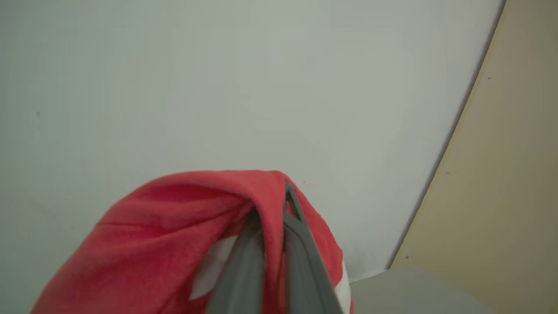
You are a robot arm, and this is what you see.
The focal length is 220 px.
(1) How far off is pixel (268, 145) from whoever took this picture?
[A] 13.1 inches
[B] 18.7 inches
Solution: [B]
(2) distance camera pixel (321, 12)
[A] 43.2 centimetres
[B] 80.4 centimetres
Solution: [A]
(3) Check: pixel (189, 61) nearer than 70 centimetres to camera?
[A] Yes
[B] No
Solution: [A]
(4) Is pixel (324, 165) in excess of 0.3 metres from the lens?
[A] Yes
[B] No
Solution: [A]
